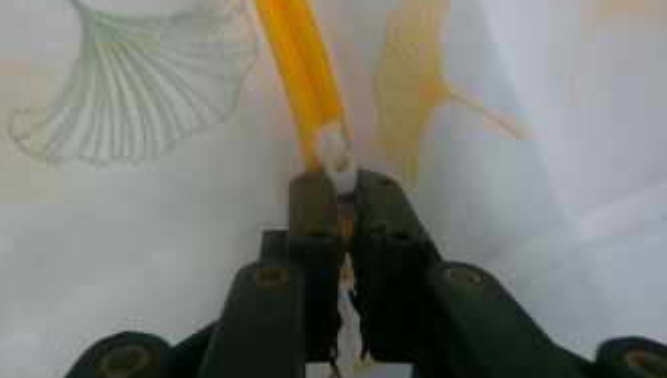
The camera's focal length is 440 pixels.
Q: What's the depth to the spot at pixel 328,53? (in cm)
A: About 11.1 cm from the camera.
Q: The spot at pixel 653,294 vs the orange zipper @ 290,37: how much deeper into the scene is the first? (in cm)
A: by 5.5 cm
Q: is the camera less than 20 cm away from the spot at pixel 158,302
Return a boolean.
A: true
